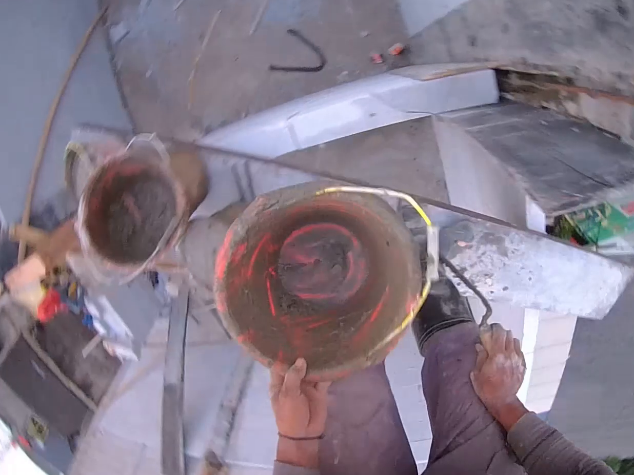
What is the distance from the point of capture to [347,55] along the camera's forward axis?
2.227 meters

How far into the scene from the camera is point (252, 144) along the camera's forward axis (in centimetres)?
89.9

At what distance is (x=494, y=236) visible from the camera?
882mm

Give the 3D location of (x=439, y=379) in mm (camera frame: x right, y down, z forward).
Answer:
(233, 288, 551)

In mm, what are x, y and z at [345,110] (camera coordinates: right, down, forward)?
(70, -350, 818)

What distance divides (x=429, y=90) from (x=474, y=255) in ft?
1.785

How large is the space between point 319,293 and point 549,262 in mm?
866

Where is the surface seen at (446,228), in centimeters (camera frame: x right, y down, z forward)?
(38.1, -2.4, 88.1)

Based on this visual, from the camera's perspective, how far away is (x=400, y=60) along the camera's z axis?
2.220m

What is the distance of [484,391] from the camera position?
1.423 feet

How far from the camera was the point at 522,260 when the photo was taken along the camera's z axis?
910 millimetres

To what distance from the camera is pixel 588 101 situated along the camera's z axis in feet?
1.527

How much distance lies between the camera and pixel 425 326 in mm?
678

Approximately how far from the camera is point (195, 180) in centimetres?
80.9
